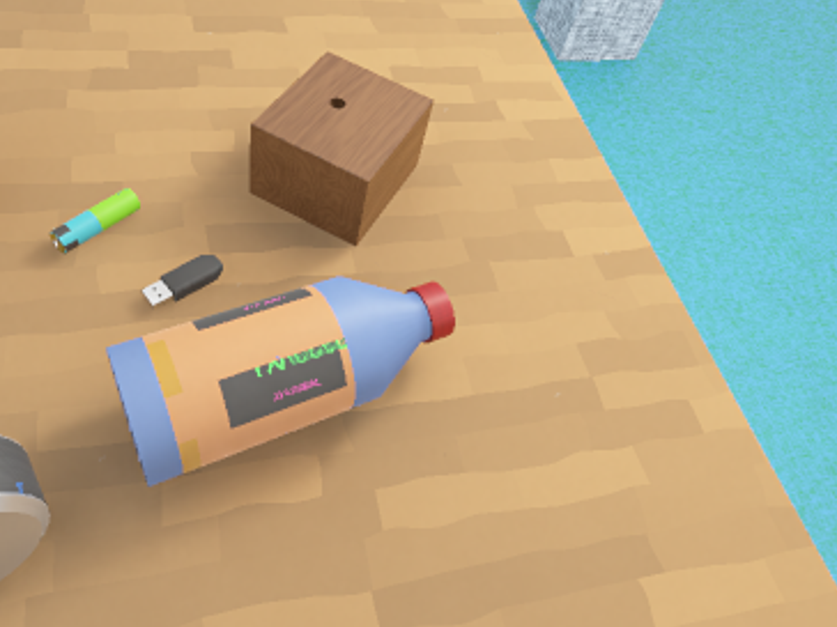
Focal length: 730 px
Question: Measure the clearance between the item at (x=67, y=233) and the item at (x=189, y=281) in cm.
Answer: 5

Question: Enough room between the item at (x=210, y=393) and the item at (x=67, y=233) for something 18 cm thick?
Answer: No

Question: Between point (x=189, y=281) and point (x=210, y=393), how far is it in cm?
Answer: 11

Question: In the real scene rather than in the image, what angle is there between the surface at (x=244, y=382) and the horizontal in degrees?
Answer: 32

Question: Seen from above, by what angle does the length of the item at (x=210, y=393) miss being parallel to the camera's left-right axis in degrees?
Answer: 28

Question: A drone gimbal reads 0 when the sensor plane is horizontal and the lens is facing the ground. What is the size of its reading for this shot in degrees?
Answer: 36

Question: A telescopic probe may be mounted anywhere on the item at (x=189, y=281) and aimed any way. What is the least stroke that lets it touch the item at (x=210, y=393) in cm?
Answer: 4

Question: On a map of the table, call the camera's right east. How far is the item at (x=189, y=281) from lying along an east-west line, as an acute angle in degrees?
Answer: 43

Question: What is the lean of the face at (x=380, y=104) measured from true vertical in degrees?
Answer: 90

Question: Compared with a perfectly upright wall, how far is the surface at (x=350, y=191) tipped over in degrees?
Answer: 0

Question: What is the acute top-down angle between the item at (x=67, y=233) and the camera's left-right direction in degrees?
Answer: 51

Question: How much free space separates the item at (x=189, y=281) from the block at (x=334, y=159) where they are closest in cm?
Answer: 6

